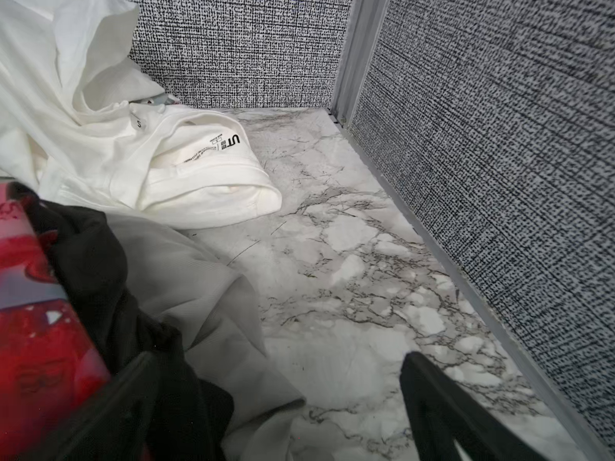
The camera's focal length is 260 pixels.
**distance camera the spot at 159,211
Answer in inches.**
The spot at 159,211 sits about 8 inches away.

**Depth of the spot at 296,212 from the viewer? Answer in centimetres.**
That's 27 centimetres.

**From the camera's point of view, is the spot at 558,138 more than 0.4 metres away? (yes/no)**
No.

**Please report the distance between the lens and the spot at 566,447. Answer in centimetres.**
It's 19 centimetres away.

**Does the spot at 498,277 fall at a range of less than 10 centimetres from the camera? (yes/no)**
No.

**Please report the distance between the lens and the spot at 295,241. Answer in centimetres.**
About 25 centimetres from the camera.

